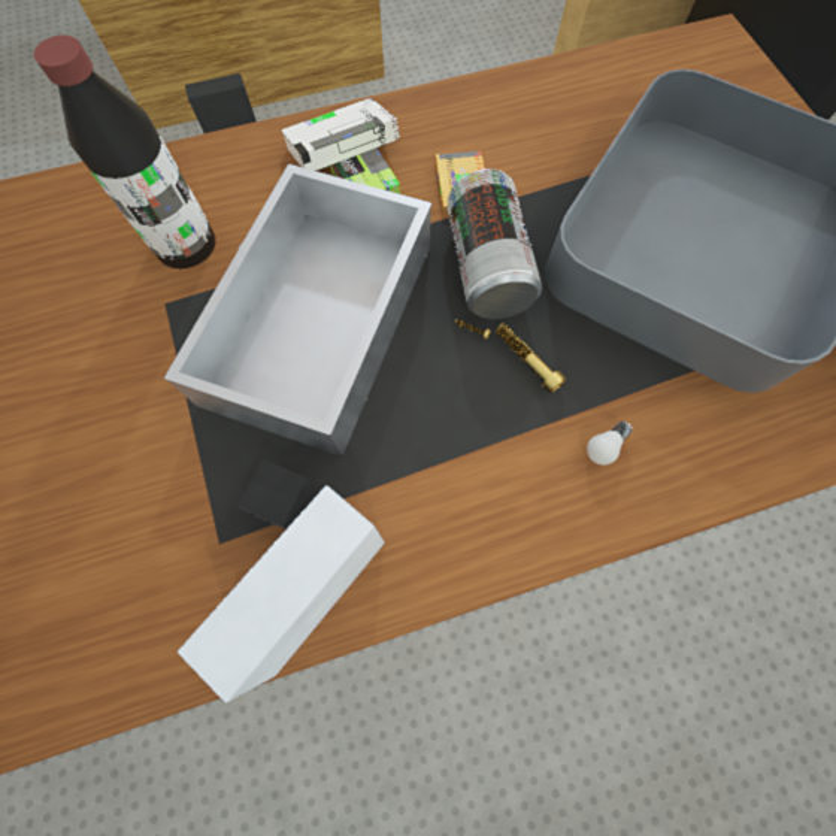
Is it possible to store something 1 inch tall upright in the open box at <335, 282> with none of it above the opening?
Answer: yes
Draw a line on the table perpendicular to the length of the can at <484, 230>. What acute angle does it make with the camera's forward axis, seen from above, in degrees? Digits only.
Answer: 82
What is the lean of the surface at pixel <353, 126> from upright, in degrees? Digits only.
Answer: 72
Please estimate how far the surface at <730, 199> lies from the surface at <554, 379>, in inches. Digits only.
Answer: 12
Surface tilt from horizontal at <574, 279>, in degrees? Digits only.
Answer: 90
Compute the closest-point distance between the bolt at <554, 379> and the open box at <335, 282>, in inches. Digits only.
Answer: 4
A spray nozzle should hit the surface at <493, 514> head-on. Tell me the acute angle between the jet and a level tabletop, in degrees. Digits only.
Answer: 90
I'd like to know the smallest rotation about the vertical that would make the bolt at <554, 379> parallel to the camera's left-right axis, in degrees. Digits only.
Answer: 51
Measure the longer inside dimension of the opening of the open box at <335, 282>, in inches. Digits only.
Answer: 8
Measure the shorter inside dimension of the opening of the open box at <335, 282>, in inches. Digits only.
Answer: 5
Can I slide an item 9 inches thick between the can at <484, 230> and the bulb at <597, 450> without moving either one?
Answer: no
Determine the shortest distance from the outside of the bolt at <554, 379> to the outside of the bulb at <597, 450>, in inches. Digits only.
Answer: 2
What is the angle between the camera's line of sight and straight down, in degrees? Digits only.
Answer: 20
